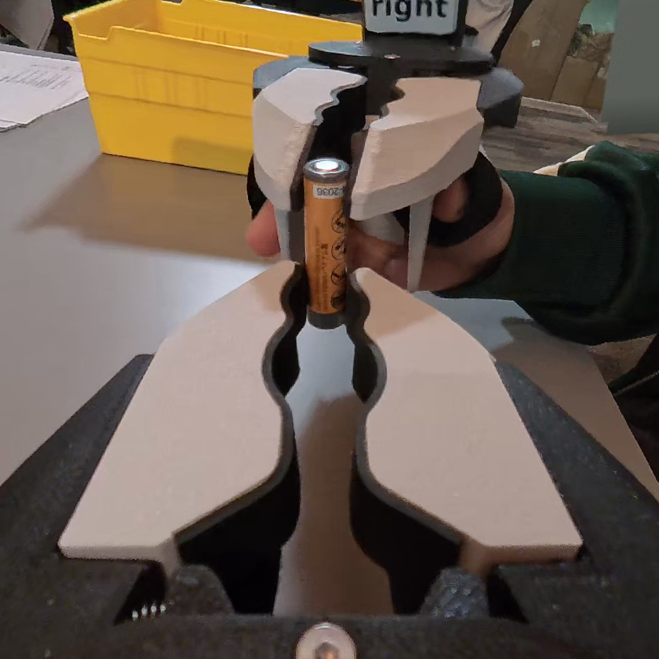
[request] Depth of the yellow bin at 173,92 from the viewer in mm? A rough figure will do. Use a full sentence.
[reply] In this image, the depth of the yellow bin at 173,92 is roughly 388 millimeters.
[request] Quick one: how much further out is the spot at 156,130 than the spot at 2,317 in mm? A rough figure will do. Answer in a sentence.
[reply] The depth of the spot at 156,130 minus the depth of the spot at 2,317 comes out to 149 millimeters.
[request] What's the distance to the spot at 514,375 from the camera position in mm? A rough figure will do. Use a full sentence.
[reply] Relative to the camera, the spot at 514,375 sits at a depth of 90 millimeters.
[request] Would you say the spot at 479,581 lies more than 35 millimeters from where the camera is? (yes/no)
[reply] Yes.
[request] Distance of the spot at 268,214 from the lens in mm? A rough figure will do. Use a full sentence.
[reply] The camera is separated from the spot at 268,214 by 171 millimeters.
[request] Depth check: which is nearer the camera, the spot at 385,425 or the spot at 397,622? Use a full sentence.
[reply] Comparing how far the spot at 385,425 and the spot at 397,622 are from the camera, the nearer is the spot at 397,622.
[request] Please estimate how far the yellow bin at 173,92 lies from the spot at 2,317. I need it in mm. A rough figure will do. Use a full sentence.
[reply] A string stretched from the yellow bin at 173,92 to the spot at 2,317 would measure 221 millimeters.
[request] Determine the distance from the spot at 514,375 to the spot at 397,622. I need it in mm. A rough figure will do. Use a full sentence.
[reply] Going straight from the spot at 514,375 to the spot at 397,622 covers 49 millimeters.
